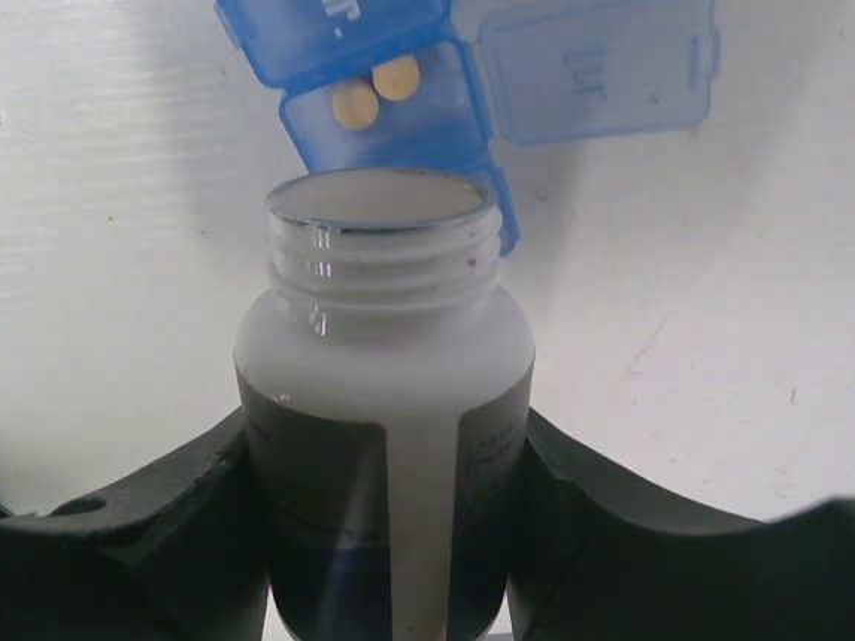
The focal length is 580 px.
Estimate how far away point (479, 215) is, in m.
0.082
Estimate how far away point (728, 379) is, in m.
0.216
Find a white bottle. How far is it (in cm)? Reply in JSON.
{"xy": [387, 351], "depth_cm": 8.1}
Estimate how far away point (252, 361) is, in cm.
8.9
